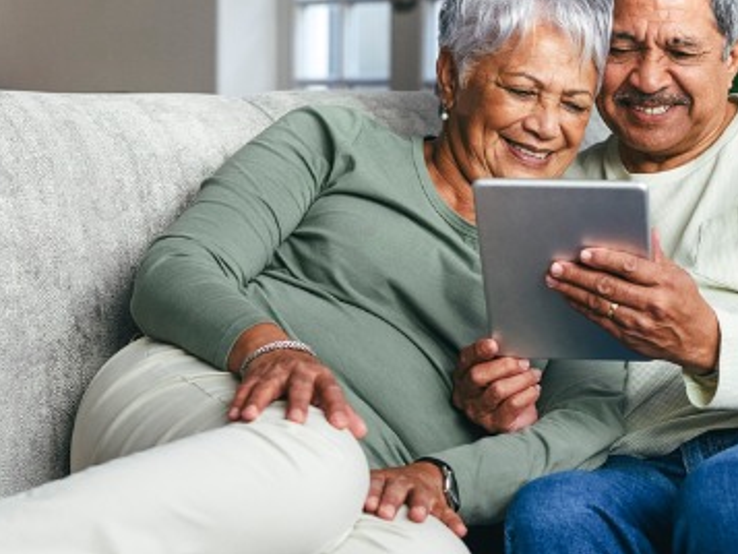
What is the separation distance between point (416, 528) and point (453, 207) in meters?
0.55

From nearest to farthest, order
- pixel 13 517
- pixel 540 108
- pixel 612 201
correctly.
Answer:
pixel 13 517 < pixel 612 201 < pixel 540 108

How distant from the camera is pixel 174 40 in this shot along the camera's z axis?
518cm

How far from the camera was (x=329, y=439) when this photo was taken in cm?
168

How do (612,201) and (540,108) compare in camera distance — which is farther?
(540,108)

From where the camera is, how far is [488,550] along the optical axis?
1.98 meters

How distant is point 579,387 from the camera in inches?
81.6

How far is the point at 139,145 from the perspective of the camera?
87.5 inches

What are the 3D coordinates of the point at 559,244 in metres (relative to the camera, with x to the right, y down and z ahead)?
(0.20, -0.03, 1.81)

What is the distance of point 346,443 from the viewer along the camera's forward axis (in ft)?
5.56

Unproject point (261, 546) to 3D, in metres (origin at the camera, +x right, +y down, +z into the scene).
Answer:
(-0.10, 0.25, 1.57)

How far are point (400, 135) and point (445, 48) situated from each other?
22cm

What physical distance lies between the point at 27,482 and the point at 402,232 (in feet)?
1.75

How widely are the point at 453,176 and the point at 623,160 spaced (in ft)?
0.90

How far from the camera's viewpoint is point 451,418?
202 centimetres

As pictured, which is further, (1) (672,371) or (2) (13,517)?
(1) (672,371)

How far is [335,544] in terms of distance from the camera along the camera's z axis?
1659 millimetres

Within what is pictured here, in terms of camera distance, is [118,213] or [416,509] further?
[118,213]

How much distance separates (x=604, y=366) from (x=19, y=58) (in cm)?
441

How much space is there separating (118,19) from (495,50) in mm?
3539

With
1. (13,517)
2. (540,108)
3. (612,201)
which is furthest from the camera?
(540,108)

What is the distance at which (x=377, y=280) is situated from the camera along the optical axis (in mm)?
2056

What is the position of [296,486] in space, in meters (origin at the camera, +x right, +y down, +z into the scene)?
(-0.07, 0.19, 1.59)
